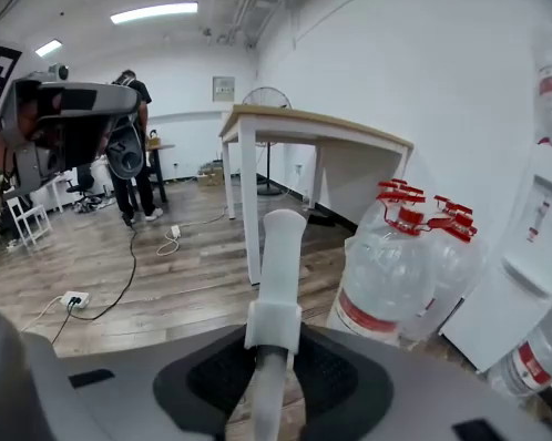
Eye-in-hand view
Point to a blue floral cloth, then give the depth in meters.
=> I can't tell, because I don't see any blue floral cloth.
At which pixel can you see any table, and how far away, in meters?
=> (x=313, y=132), 0.60 metres
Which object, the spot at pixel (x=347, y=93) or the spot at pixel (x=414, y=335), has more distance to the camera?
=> the spot at pixel (x=347, y=93)
